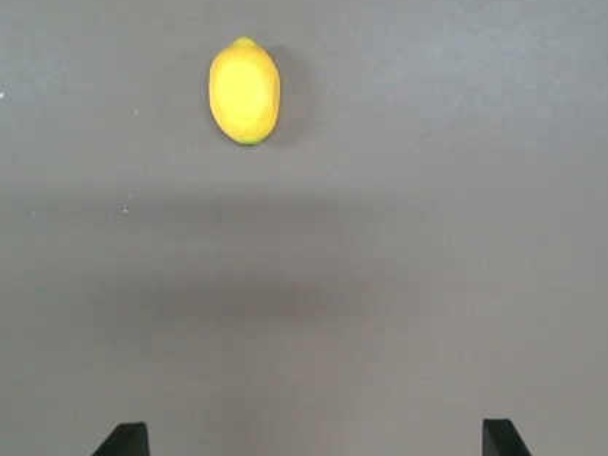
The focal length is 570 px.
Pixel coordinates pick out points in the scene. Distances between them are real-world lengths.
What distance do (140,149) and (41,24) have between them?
5.72 inches

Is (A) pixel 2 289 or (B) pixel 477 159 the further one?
(A) pixel 2 289

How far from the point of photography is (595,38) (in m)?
0.481

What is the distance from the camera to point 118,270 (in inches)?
23.02

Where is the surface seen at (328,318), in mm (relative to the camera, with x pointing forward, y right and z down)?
(566, 25, 91)

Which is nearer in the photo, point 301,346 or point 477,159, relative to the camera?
point 477,159

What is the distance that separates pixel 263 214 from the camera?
554mm

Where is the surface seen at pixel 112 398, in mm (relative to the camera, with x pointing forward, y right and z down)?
(615, -201, 181)

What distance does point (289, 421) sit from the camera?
0.595 m

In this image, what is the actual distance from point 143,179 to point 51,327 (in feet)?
0.617

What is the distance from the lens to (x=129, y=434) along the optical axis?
0.475 feet

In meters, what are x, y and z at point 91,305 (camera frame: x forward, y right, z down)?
(0.596, -0.216, 0.079)

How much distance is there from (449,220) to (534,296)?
0.372 feet

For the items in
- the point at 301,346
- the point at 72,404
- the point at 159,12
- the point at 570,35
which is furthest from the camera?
the point at 72,404

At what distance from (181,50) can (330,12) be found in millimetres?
142

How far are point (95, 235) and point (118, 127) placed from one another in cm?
11.1

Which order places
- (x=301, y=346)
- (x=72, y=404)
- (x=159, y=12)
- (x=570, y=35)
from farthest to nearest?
1. (x=72, y=404)
2. (x=301, y=346)
3. (x=159, y=12)
4. (x=570, y=35)

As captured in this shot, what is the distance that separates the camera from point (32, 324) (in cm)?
60.9

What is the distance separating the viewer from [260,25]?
0.519 metres

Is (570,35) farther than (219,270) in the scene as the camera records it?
No

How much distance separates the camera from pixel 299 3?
510mm

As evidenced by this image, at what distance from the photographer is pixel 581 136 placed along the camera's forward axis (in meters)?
0.499

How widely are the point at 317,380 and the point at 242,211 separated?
0.621 feet
